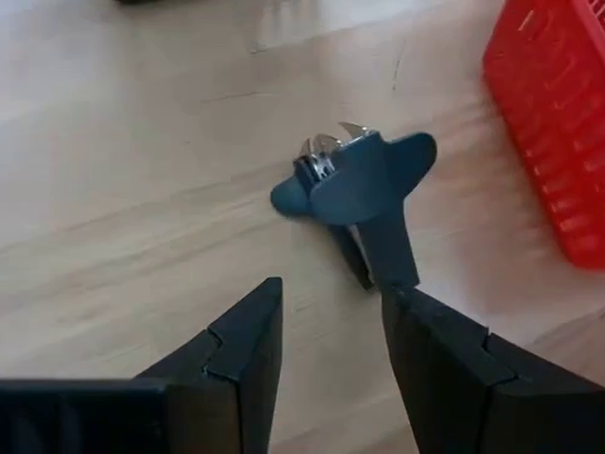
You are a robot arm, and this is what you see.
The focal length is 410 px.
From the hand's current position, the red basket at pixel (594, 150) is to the right.
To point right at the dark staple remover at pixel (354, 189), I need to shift 5mm right and 30mm up.
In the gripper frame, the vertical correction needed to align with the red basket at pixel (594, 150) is 38mm up.
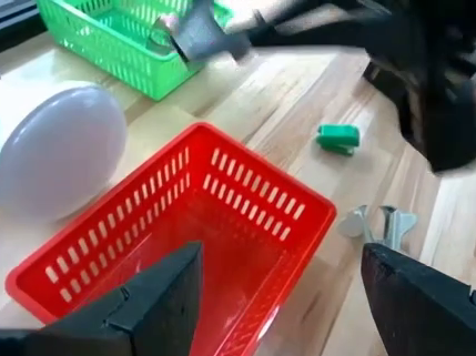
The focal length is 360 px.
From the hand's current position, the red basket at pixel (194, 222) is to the left.
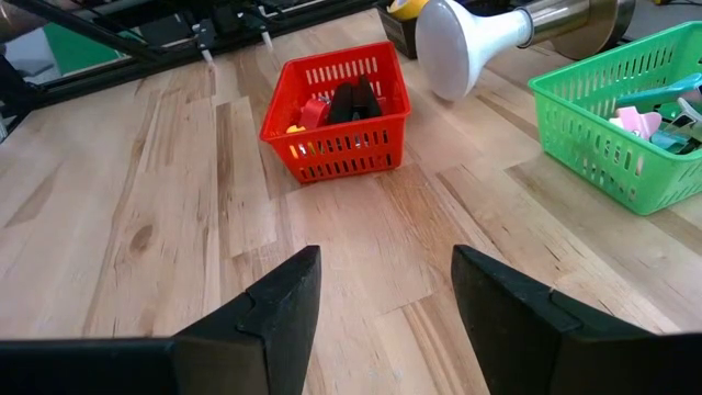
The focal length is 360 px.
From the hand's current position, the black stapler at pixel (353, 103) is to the left.
